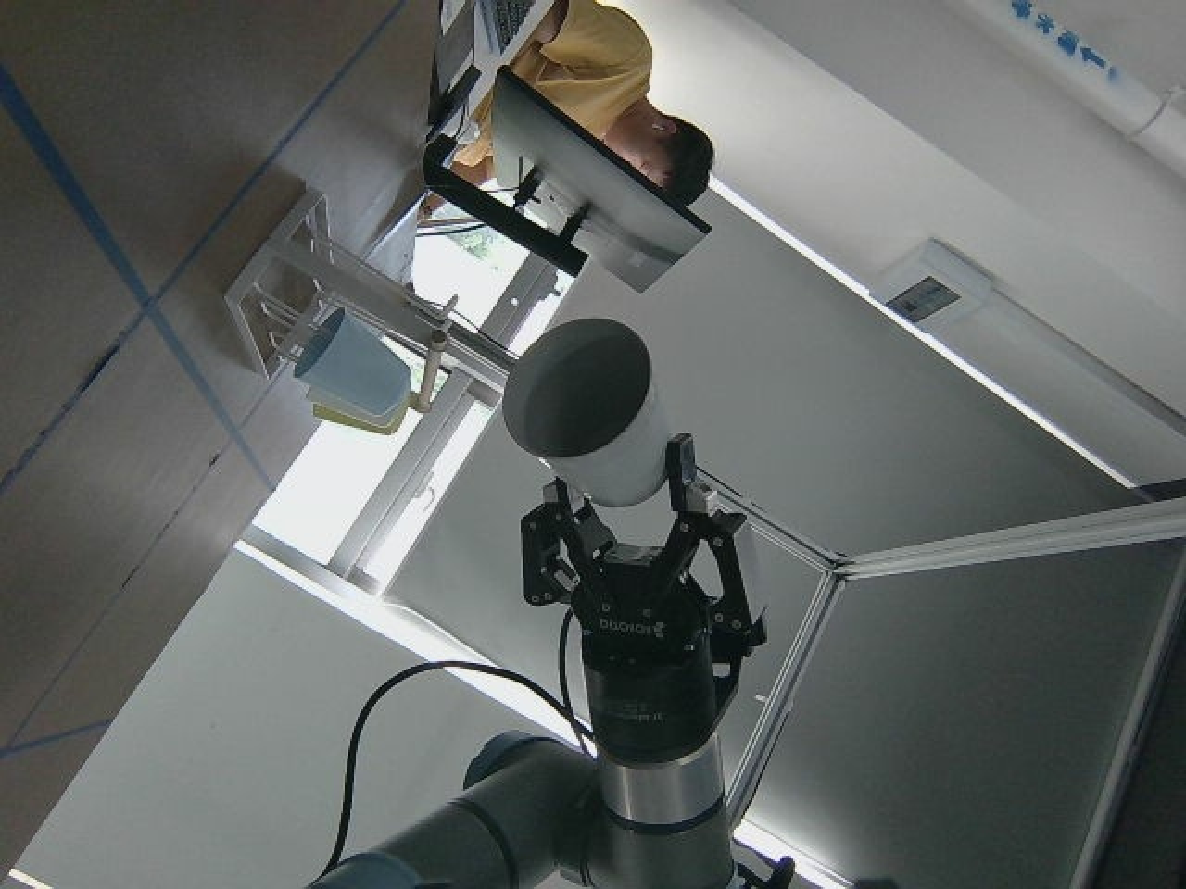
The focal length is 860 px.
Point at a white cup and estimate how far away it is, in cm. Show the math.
Pixel: (582, 408)
Edges: (559, 327), (610, 505)
Apparent size = √((610 − 559)² + (505 − 327)²) = 185 px
Physical size ≈ 11.0 cm
Depth = focal length × physical size ÷ apparent size = 860 × 11.0 ÷ 185 = 51.1 cm
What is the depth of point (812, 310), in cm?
300.7
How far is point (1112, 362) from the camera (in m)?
2.61
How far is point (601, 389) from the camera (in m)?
0.47
